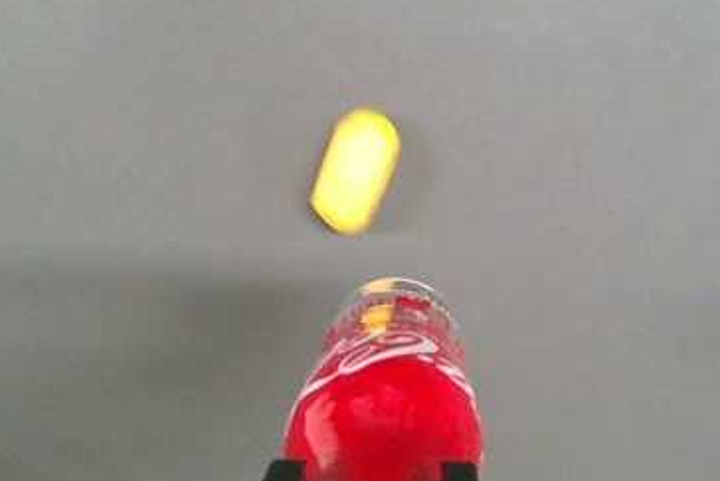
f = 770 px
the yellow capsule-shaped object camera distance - 20 in
